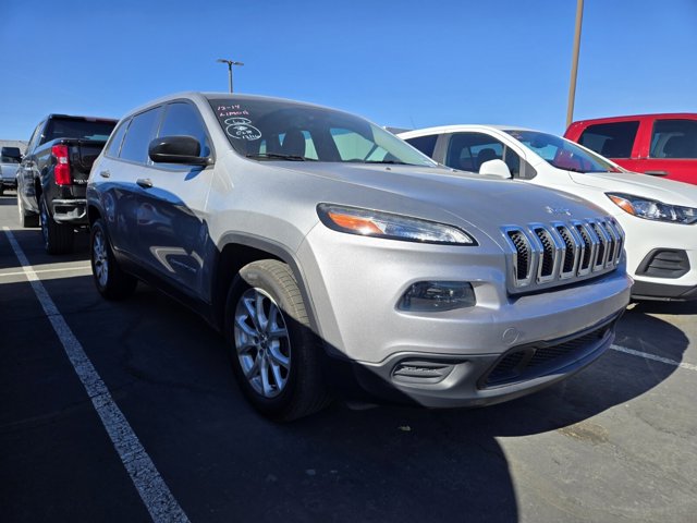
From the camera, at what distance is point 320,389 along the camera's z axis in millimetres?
2074

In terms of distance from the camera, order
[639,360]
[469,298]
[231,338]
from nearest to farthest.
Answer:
[469,298], [231,338], [639,360]

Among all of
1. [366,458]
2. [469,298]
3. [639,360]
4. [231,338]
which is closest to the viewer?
[469,298]

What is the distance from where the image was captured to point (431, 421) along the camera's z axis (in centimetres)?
244

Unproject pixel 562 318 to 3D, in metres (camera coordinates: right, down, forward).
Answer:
(0.86, 0.23, 1.92)

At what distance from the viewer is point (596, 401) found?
269 cm

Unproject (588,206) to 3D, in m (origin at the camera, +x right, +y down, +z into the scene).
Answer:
(1.28, -0.29, 2.53)

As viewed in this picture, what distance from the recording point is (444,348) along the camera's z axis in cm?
174

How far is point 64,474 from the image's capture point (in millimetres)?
1960

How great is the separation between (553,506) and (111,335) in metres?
3.11

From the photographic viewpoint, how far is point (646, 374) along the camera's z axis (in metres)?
3.06

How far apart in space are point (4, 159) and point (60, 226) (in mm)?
17042

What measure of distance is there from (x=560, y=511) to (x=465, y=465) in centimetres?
40

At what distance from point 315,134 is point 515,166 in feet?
8.40

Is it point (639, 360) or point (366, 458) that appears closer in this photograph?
point (366, 458)

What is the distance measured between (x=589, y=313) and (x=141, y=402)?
2282mm

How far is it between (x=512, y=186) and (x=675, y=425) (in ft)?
4.94

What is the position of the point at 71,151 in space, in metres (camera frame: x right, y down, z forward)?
(-3.39, -1.34, 5.80)

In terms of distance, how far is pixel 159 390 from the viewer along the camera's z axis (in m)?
2.70

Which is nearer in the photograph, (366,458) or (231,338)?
(366,458)

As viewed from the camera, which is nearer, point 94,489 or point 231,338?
point 94,489

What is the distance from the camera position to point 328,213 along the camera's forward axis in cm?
195

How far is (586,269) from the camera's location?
7.17 ft
